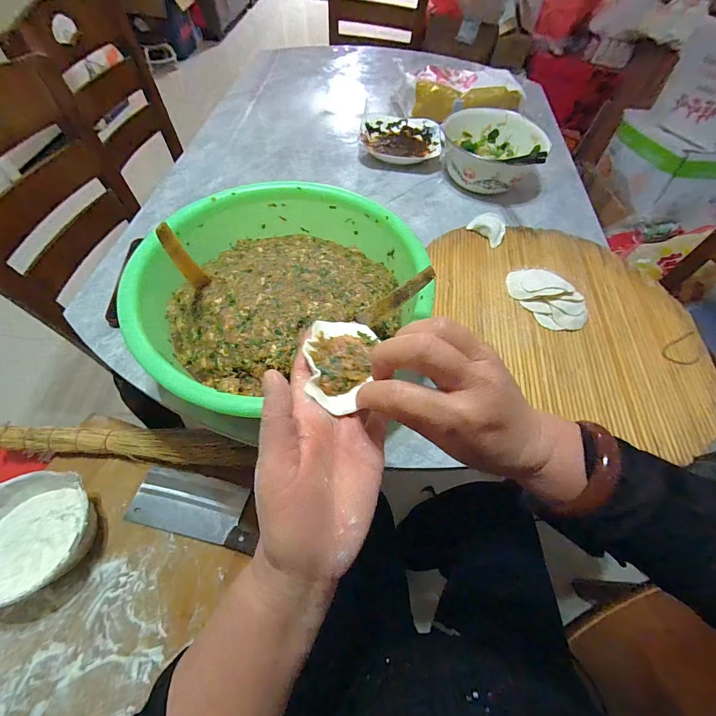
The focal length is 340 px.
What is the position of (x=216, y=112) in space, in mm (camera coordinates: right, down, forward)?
(-340, -589, 812)

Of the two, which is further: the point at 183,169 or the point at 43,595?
the point at 183,169

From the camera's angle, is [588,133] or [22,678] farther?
[588,133]

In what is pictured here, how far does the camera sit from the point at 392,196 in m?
0.669

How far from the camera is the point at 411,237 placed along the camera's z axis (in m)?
0.420

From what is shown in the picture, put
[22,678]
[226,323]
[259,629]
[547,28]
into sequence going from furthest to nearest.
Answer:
[547,28]
[22,678]
[226,323]
[259,629]

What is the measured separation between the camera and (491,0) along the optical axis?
1358 mm

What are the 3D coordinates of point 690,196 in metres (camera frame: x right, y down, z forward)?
(1.130, -0.549, 1.152)

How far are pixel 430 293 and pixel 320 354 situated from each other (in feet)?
0.582

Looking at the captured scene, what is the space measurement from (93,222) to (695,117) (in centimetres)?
180.8

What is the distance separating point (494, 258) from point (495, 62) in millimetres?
1636

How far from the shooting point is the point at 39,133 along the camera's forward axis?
0.675 metres

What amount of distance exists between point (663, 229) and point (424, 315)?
1.272m

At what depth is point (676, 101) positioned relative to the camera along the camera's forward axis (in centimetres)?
118.5

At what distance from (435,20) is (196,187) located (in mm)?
1495

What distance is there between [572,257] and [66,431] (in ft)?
3.021

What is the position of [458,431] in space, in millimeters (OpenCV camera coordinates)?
(57, 41, 191)

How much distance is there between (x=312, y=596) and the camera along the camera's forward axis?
0.194 m

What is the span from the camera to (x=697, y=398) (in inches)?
17.42

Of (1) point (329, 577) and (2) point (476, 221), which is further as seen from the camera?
(2) point (476, 221)

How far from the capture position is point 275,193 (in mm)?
470

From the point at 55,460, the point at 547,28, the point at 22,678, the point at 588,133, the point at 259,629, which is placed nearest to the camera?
the point at 259,629

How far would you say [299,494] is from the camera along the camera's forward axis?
0.184 meters
